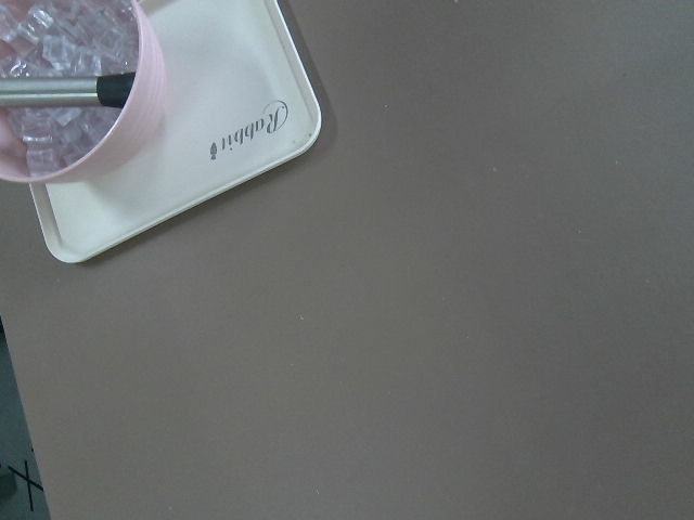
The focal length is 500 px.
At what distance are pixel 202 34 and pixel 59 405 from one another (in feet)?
1.28

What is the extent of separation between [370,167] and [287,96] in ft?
0.34

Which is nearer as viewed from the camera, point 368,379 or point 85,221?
point 368,379

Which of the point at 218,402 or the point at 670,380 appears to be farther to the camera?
the point at 218,402

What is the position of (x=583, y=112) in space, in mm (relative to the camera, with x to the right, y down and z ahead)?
(194, -124, 414)

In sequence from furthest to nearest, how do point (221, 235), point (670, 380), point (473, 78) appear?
point (221, 235) → point (473, 78) → point (670, 380)

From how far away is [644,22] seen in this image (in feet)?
1.34

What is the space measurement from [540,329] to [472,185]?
5.16 inches

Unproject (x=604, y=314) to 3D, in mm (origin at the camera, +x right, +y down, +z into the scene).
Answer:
(202, 41, 396)

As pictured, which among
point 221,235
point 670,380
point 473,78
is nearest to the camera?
point 670,380

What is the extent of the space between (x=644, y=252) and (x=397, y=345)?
0.21 metres

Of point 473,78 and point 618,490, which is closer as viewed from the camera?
point 618,490

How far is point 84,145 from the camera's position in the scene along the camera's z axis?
43.8 cm

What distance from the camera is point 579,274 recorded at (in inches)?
15.86

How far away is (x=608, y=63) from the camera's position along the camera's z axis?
16.26 inches

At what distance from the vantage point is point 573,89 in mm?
417

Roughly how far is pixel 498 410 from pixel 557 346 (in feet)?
0.23

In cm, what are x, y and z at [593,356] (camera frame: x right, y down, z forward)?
(19.3, 7.4, 39.5)

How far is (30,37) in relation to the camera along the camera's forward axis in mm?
440

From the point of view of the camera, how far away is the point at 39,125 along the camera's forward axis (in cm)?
43.5

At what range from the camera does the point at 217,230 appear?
47.5 cm

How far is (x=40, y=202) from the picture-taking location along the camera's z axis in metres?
0.51

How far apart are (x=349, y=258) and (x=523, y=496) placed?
0.24 m
